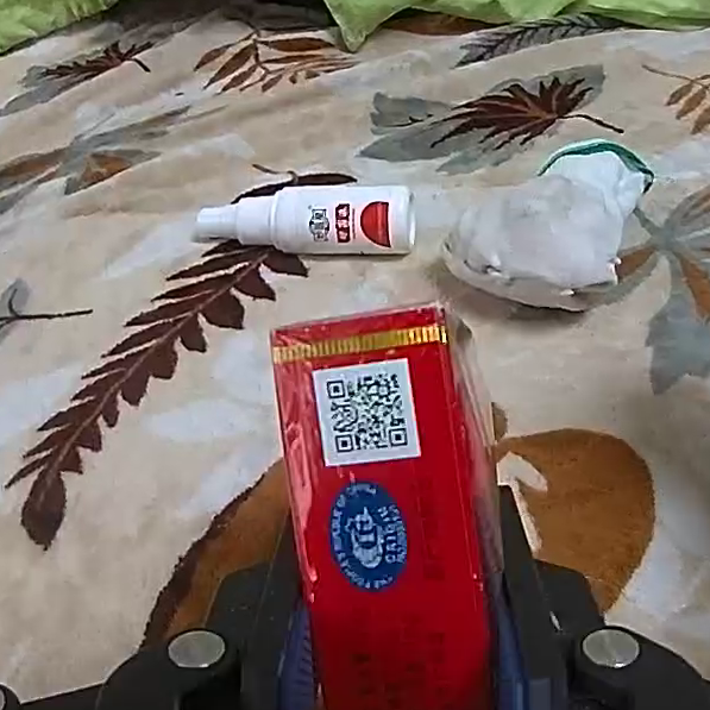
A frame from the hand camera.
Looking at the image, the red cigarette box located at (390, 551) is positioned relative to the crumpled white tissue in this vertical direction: down.
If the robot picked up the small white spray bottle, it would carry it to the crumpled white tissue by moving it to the right in the frame.
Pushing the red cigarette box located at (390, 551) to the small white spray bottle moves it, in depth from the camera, farther
